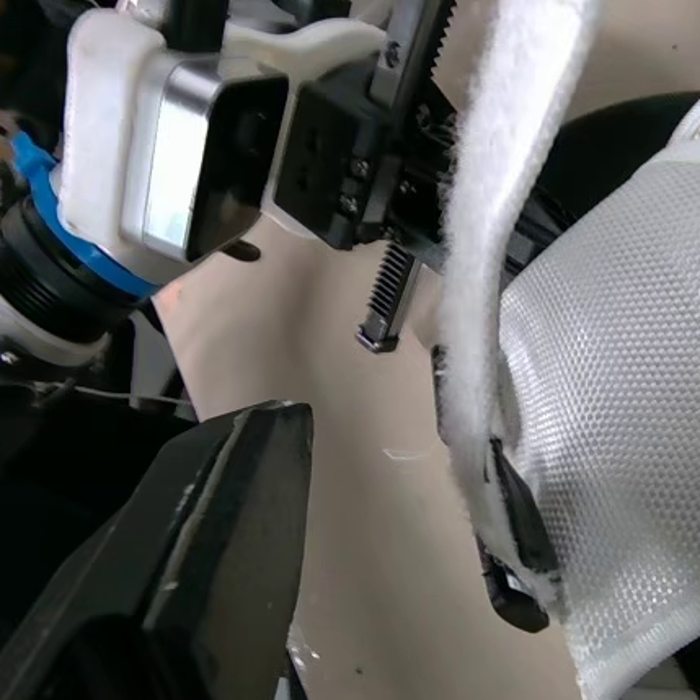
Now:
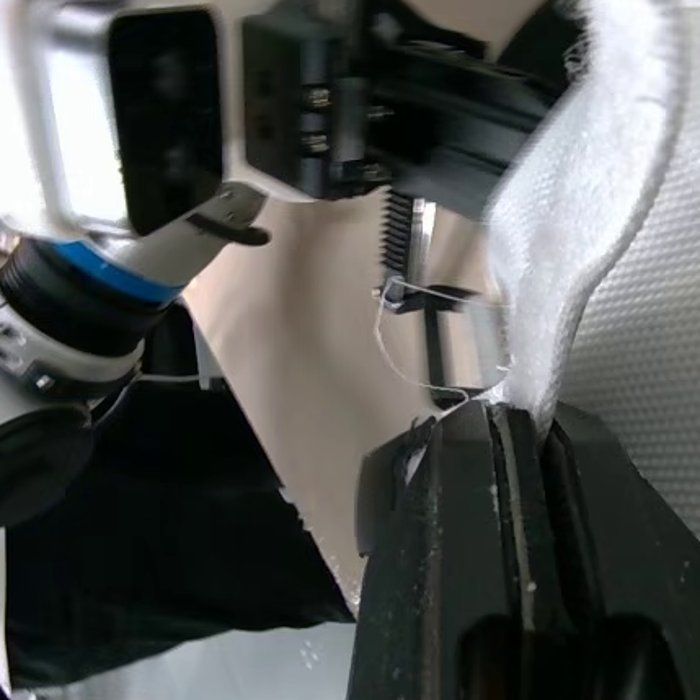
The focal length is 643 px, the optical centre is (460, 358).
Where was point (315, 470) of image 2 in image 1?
hidden
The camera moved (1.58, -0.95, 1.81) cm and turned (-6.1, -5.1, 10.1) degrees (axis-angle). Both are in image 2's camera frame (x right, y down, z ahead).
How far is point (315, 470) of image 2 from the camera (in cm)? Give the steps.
In image 1: hidden, so can't triangulate
Estimated depth: about 25.9 cm
